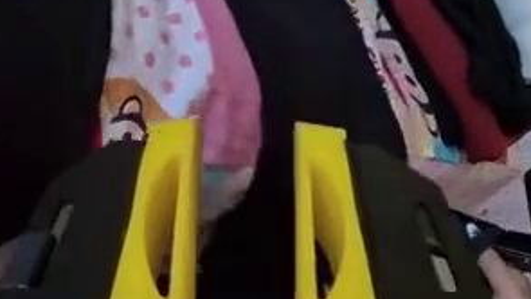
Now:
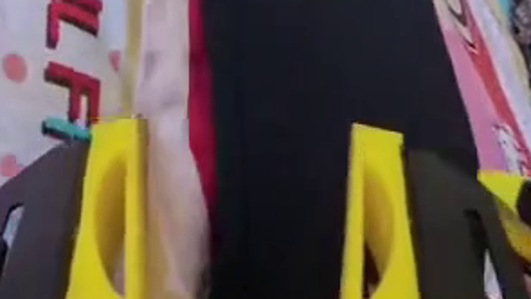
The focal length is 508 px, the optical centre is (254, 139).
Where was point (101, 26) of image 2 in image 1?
out of view
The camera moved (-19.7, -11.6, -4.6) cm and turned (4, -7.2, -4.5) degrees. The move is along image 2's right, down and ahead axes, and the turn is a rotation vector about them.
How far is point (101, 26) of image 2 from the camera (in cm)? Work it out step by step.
Match in image 1: out of view, so can't triangulate
Depth ≈ 17.6 cm
